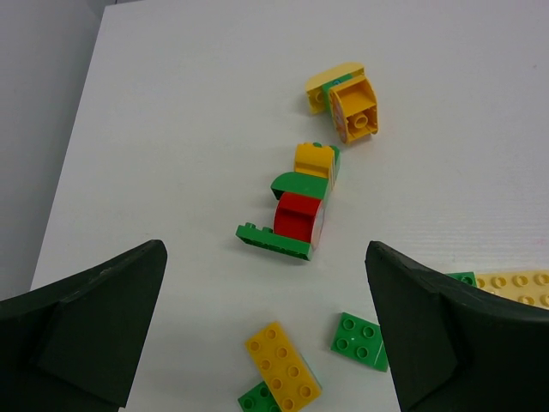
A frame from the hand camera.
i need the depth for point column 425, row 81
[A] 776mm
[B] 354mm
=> B
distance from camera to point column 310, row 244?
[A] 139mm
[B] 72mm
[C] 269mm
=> C
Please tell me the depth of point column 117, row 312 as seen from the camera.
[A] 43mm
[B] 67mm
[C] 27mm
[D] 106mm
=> D
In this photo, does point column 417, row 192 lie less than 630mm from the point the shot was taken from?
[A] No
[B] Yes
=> B
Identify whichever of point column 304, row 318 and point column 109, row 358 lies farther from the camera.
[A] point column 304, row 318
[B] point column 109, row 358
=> A
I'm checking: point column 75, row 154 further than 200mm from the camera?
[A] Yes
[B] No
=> A
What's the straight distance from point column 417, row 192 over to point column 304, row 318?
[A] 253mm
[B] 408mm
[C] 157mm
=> C
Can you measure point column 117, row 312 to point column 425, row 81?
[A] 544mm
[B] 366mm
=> B
